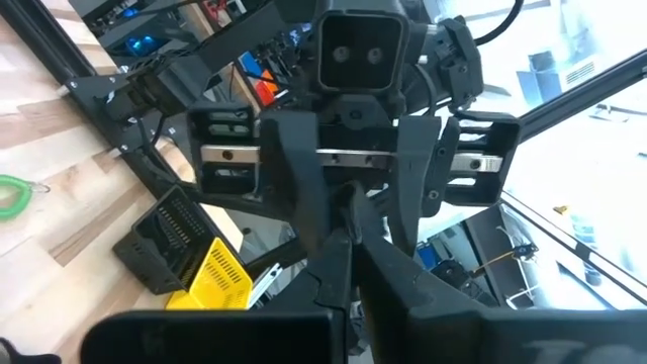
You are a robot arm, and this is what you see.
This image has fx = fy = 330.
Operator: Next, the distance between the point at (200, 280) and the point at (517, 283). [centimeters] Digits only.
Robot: 396.1
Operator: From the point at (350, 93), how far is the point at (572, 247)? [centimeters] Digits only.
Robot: 347.0
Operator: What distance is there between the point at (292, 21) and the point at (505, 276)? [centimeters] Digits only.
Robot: 397.4
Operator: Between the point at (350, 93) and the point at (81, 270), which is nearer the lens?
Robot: point at (350, 93)
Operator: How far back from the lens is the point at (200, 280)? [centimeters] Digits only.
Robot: 55.1
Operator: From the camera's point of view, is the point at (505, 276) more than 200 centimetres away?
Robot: Yes
